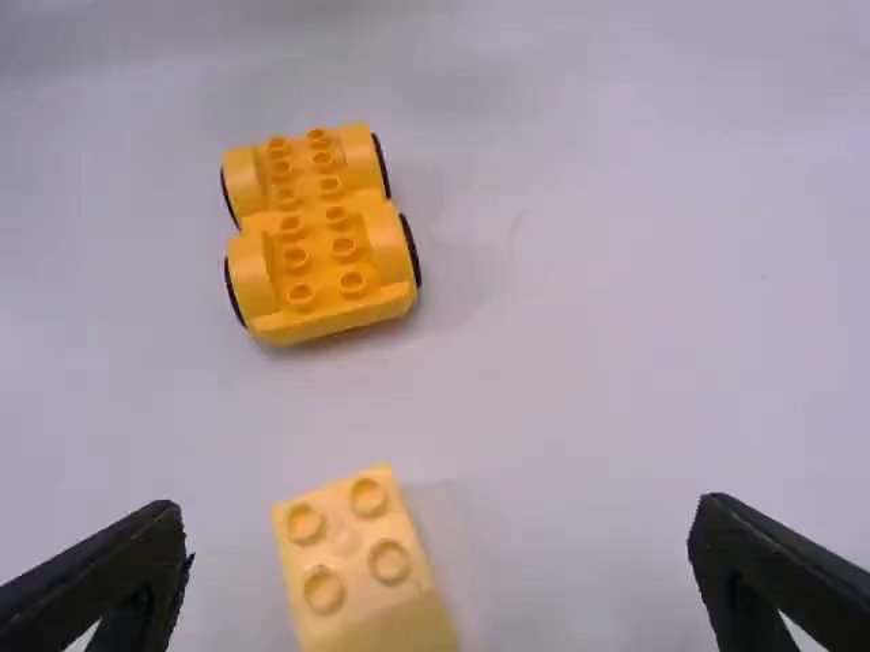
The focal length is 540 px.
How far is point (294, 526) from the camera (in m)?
0.126
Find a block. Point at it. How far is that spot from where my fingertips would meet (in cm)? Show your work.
Where the fingertips would meet: pixel (440, 527), depth ≈ 9.5 cm
Block: pixel (356, 563), depth ≈ 12.1 cm
Ahead = object depth − fingertip depth = 12.1 − 9.5 = 2.6 cm
Right of the fingertips ≈ -1.9 cm
Down from the fingertips ≈ 1.8 cm
Total distance = √(ahead² + right² + down²) = √(2.6² + (-1.9)² + 1.8²) = 3.7 cm
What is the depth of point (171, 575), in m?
0.091
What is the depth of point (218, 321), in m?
0.190
